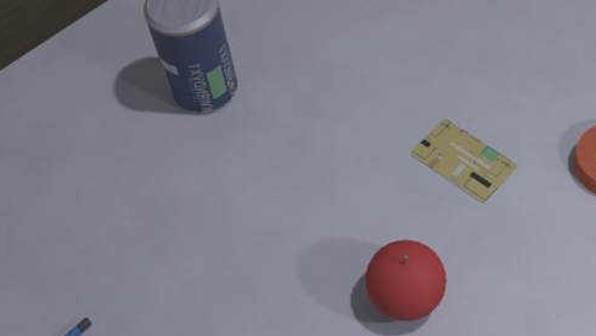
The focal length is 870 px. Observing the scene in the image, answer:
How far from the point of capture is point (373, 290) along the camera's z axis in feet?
2.269

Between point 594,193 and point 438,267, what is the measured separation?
0.182 meters

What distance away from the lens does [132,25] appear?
0.941 metres

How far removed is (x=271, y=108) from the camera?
2.822 feet

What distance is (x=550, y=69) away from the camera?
0.853 meters

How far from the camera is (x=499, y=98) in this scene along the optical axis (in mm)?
839

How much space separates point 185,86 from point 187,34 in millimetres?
71

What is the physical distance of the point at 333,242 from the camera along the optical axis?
770 mm

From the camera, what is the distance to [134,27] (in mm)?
939

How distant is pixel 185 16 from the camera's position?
0.771 meters

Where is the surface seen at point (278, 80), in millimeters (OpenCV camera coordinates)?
(-19, -88, 879)

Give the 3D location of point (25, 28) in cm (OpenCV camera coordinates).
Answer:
(-34.3, -17.5, 112.4)

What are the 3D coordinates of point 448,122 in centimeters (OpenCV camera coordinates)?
(14.4, -4.4, 82.9)

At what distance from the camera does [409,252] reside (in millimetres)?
690
